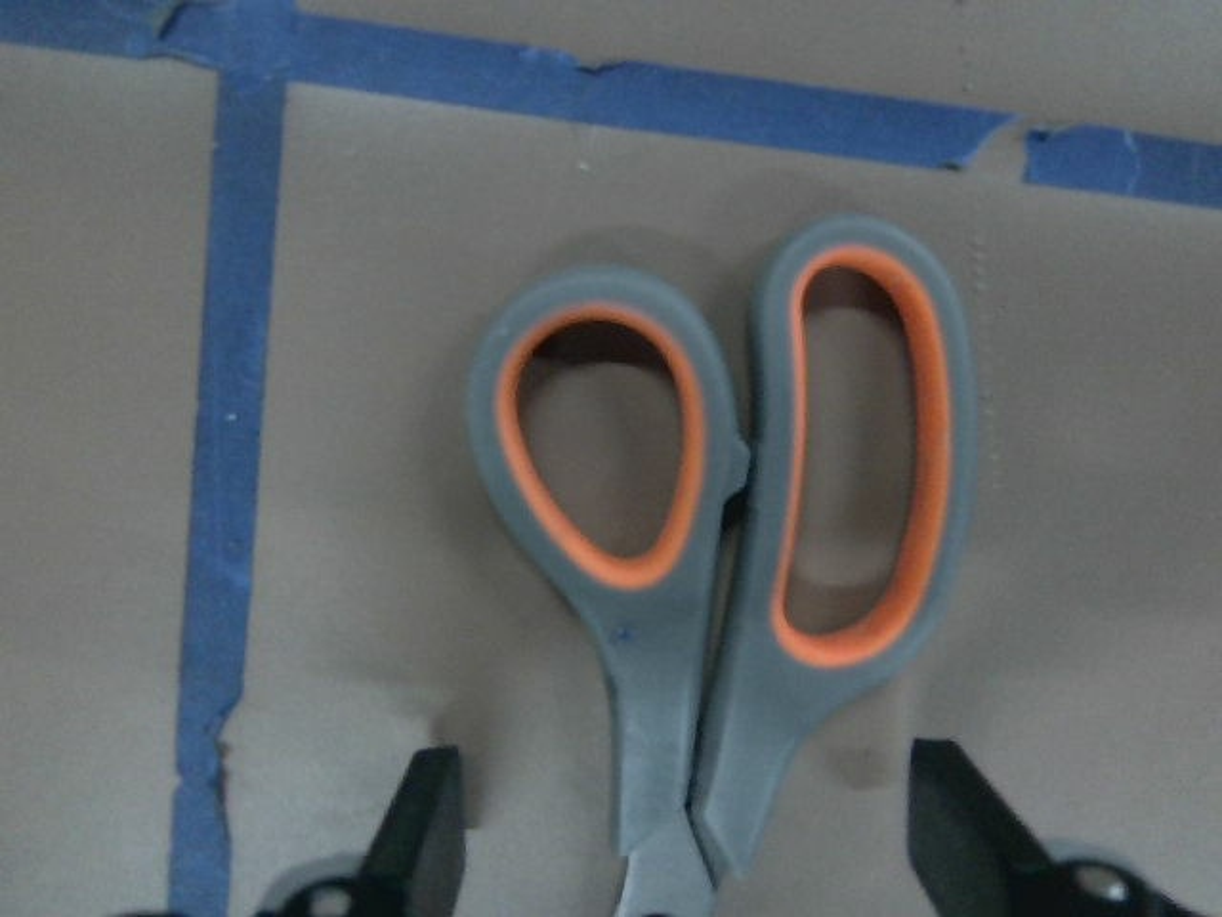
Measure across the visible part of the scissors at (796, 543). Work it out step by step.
Real size ≈ 6.7 cm
Endpoints: (577, 611), (971, 489)
Apparent size = √((971 - 577)² + (611 - 489)²) = 412 px
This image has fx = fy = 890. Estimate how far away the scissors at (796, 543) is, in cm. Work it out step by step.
Distance = focal length · real size / apparent size = 890 · 6.7 / 412 = 14.5 cm
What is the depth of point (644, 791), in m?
0.142
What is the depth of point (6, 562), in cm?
13.9
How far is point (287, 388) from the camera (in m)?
0.138
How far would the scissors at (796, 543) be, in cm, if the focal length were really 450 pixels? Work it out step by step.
Distance = focal length · real size / apparent size = 450 · 6.7 / 412 = 7.3 cm
